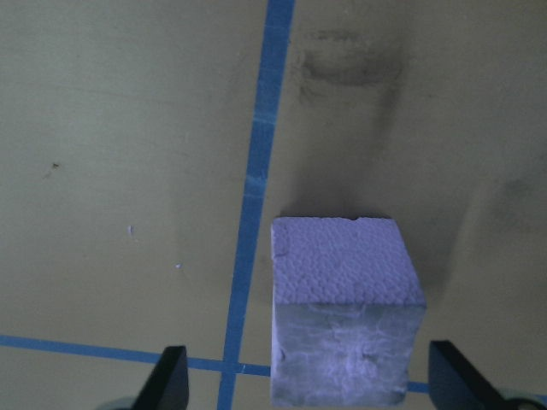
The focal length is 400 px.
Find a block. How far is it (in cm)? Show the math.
Location: (350, 301)
Edge pixels: (273, 312), (424, 312)
Size in pixels = 424 - 273 = 151 px
Actual size ≈ 5.4 cm
Distance from the camera = focal length * actual size / size in pixels = 400 * 5.4 / 151 = 14.3 cm
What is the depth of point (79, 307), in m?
0.227
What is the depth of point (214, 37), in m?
0.151
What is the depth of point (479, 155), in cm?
17.3
